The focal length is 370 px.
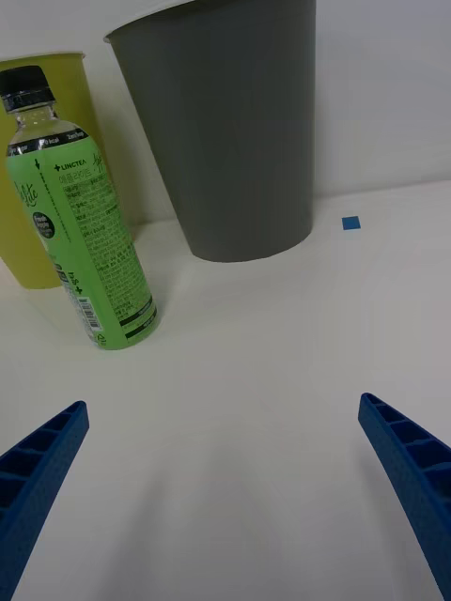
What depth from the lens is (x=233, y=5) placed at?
27.1 centimetres

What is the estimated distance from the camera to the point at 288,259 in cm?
38.8

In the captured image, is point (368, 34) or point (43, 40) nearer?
point (368, 34)

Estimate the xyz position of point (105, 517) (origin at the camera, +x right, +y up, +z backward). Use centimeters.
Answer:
(-6.1, -11.2, -18.9)

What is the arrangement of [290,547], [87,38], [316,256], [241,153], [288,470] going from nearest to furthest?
[290,547] < [288,470] < [241,153] < [316,256] < [87,38]

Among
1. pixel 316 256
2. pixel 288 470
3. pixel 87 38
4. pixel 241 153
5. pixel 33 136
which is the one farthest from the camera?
pixel 87 38

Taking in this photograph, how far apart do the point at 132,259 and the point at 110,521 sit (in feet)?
0.597

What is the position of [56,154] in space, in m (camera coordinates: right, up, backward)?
(-0.106, 0.093, -0.232)

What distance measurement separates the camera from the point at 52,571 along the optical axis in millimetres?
173

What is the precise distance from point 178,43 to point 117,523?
1.094ft

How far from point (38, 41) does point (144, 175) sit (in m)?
0.203

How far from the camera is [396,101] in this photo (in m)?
0.442

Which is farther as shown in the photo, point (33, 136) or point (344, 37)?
point (344, 37)

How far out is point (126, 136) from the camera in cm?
51.8

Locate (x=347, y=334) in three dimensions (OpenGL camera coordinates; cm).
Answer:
(9.0, -2.5, -27.1)

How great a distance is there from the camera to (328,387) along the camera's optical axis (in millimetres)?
233

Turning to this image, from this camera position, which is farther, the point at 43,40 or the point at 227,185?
the point at 43,40

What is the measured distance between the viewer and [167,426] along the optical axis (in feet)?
0.763

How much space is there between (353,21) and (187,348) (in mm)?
405

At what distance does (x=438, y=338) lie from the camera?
0.248 metres

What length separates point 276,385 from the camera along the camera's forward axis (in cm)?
24.3

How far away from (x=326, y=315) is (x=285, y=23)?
0.238 meters

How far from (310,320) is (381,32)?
35.2 cm
